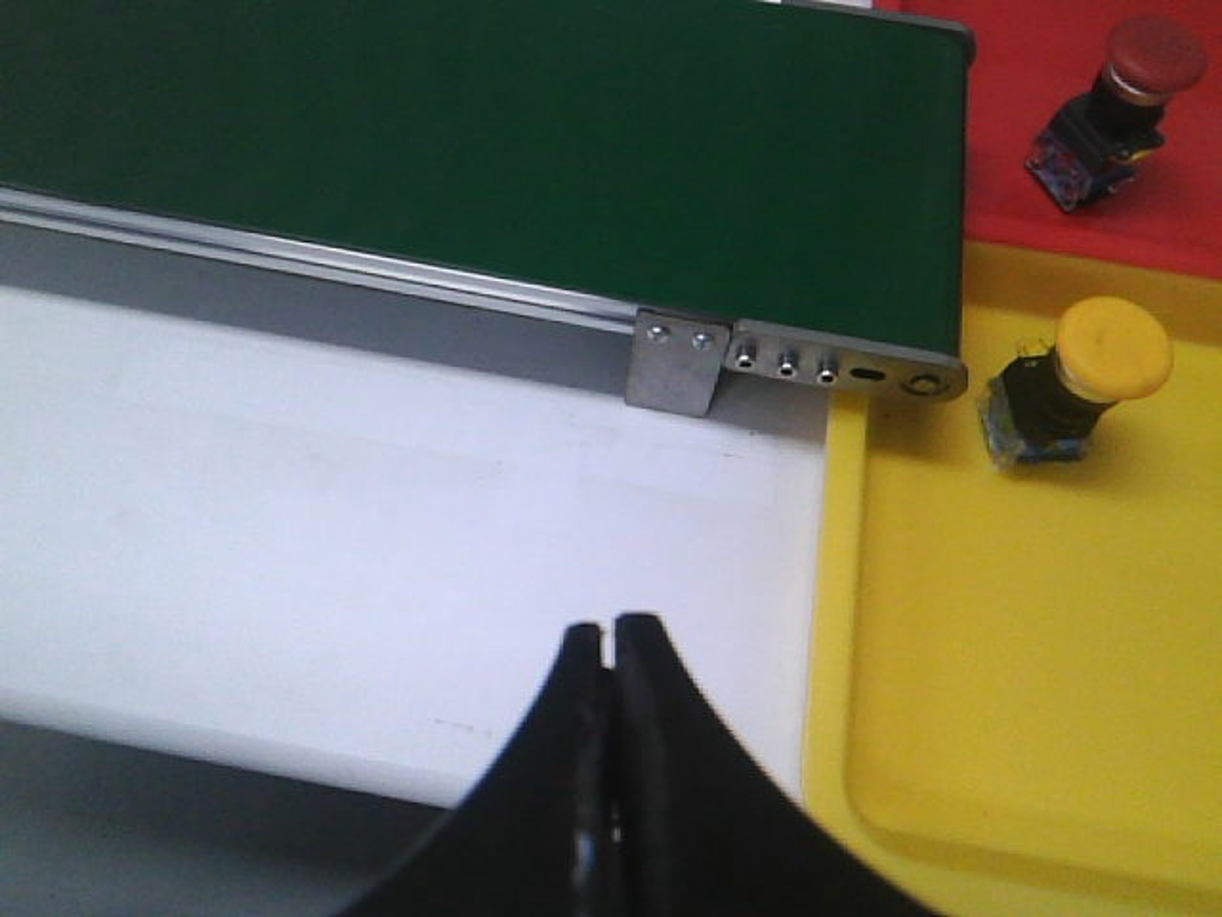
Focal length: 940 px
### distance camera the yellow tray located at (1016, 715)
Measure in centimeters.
33.2

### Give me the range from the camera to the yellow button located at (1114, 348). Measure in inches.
12.3

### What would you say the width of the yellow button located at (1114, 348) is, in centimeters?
3.7

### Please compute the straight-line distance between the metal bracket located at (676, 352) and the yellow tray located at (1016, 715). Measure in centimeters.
17.4

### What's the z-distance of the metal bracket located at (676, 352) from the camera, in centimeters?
33.4

